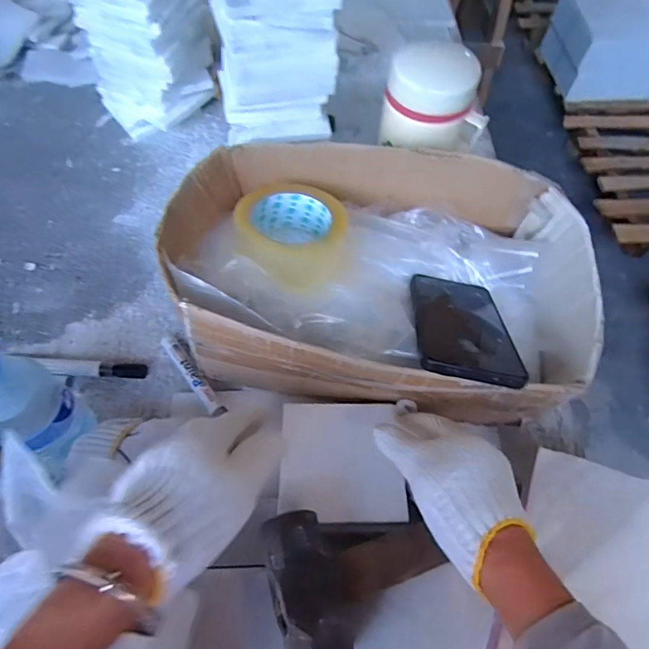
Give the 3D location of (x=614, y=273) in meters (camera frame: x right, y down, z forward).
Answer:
(0.904, -0.159, 1.494)

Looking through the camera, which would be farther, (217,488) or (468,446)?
(468,446)

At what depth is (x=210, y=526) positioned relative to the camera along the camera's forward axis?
9.82 inches

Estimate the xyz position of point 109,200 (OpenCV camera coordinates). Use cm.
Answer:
(-25.8, -14.9, 57.5)

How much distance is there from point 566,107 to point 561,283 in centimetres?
161.3

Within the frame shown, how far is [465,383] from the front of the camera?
36.7 centimetres

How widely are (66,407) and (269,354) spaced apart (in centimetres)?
16.6

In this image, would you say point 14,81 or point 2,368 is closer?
point 2,368

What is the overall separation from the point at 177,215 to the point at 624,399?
1.364 metres

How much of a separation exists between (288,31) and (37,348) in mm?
391

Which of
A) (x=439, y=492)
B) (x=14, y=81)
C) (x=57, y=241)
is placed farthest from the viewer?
(x=14, y=81)

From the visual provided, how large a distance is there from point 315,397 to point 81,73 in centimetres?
57.1

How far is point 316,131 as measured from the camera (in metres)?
0.527

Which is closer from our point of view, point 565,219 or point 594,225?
point 565,219

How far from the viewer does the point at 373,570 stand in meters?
0.328

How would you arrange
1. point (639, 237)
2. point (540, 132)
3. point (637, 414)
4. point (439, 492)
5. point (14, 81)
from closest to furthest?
1. point (439, 492)
2. point (14, 81)
3. point (637, 414)
4. point (639, 237)
5. point (540, 132)

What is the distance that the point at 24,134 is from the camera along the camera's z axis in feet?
2.039

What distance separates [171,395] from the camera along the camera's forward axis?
46.1 centimetres

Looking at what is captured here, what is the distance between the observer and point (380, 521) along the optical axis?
36.4cm

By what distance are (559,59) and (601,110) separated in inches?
11.25

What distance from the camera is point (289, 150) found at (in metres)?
0.487

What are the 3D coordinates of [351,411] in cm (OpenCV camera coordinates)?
(2.4, 7.6, 41.7)

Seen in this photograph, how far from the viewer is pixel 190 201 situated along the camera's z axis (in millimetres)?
457
